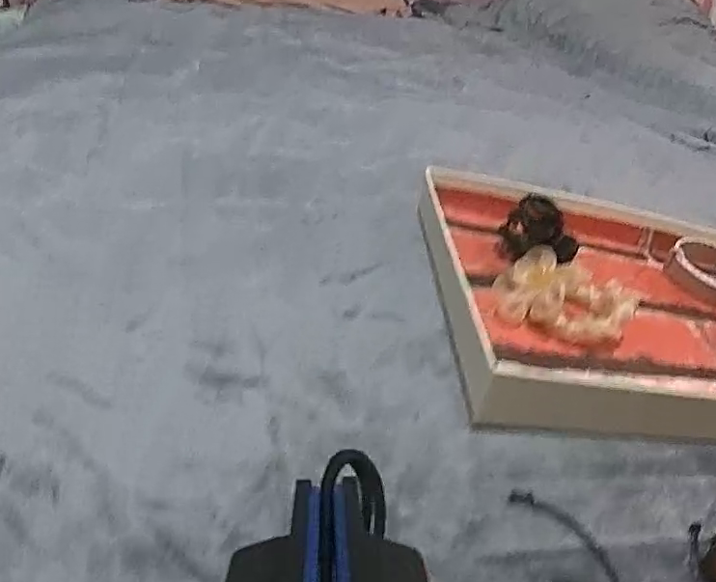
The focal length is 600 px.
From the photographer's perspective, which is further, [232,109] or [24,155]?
[232,109]

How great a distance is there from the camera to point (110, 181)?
441 millimetres

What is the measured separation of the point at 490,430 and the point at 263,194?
267 mm

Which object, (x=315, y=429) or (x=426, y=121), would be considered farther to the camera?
(x=426, y=121)

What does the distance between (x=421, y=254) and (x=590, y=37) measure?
1.181 m

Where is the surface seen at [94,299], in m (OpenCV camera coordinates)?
(-0.148, 0.003, 0.312)

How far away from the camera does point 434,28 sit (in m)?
1.350

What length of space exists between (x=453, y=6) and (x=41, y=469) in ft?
5.903

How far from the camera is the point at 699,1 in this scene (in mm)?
1604

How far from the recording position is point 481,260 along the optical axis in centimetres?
41.1

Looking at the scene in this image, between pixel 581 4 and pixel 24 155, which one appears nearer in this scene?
pixel 24 155

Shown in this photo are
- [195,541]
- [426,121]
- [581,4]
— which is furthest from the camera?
[581,4]

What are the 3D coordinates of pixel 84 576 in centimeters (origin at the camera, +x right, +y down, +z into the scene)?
(-9.7, 10.0, 17.7)

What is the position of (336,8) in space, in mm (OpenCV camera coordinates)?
(-48, -748, 1446)

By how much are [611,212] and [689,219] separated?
7.33 inches

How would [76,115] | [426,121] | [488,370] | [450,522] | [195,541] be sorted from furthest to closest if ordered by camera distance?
[426,121] → [76,115] → [488,370] → [450,522] → [195,541]

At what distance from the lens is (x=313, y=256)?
383 mm

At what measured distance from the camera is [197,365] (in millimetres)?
281

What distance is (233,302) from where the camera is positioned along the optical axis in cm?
32.9

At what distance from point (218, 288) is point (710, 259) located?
41.0 centimetres

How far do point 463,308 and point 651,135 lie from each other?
29.21 inches

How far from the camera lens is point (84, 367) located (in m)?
0.267

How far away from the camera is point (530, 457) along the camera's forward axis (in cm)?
26.0
